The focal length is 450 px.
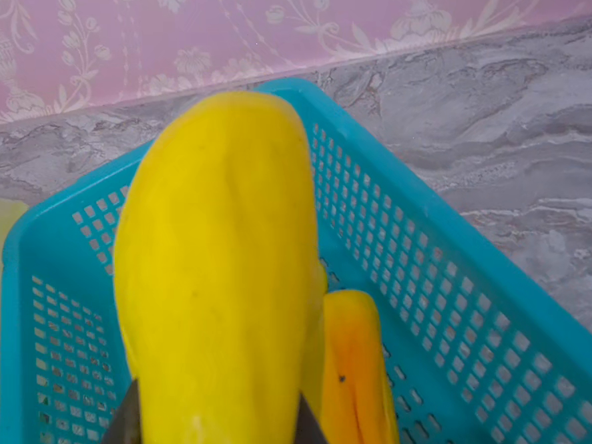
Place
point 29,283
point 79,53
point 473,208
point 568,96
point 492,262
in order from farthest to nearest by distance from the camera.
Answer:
1. point 79,53
2. point 568,96
3. point 473,208
4. point 29,283
5. point 492,262

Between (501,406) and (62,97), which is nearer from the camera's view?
(501,406)

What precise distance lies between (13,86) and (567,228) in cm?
66.1

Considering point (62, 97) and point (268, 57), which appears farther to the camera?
point (62, 97)

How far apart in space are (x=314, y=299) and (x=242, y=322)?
0.02m

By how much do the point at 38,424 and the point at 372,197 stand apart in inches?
9.15

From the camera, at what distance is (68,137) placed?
54.8 cm

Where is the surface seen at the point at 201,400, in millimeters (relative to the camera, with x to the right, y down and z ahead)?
(-16, 26, 76)

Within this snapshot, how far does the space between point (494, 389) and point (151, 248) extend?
23.9 centimetres

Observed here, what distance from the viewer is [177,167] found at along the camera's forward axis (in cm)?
8.8

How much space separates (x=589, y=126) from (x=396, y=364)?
0.26 m

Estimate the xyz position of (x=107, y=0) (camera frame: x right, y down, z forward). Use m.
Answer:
(-0.227, -0.250, 0.483)

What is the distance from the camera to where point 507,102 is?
0.45 meters

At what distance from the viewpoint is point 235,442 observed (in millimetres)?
75

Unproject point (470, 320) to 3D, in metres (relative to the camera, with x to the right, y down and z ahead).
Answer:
(0.087, 0.045, 0.269)

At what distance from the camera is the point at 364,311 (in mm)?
307

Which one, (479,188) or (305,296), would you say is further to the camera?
(479,188)

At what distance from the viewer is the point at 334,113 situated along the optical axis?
32.5 centimetres

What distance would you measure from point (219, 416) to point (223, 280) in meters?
0.02

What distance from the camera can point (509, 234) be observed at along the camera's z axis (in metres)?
0.37

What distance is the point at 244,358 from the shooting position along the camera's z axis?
0.08 meters

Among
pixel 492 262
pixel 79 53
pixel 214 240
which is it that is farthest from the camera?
pixel 79 53

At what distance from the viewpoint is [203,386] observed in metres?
0.08
